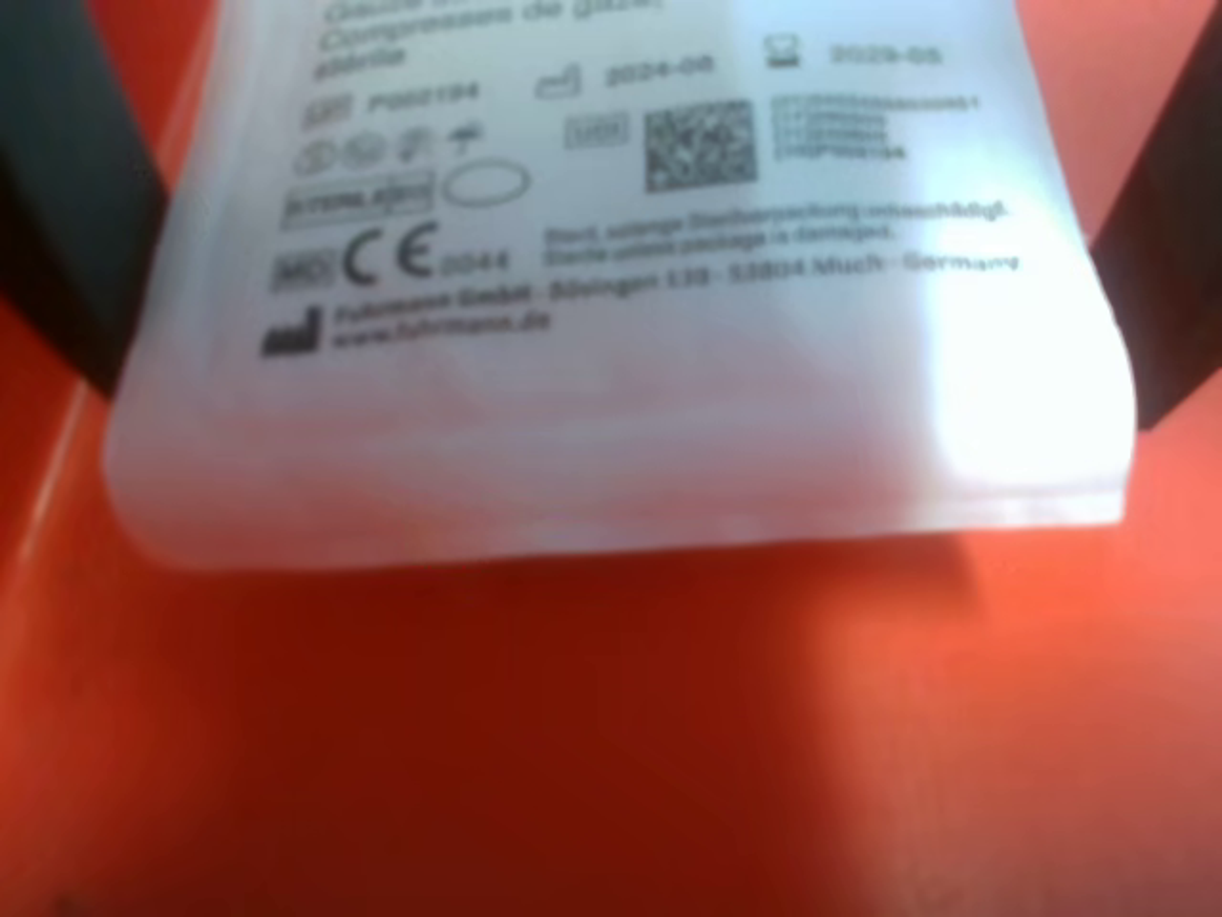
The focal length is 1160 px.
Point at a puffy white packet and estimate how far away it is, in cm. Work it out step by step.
Position in the image: (524, 276)
Opposite edges: (153, 284), (1096, 284)
Span in the image = 1096 - 153 = 943 px
Physical span ≈ 6.9 cm
Distance = focal length × physical span / span in the image = 1160 × 6.9 / 943 = 8.5 cm
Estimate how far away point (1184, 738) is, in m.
0.090
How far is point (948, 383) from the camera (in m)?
0.076
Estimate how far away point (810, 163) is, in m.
0.085
